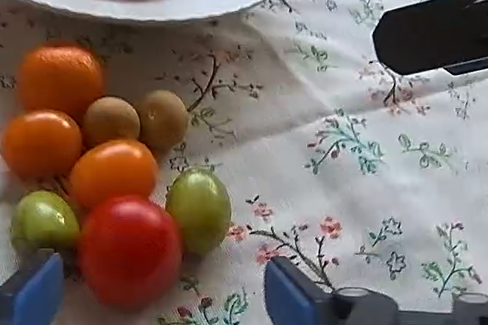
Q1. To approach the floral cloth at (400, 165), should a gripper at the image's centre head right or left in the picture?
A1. Right.

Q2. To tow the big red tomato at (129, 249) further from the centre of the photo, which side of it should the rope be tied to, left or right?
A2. Left.

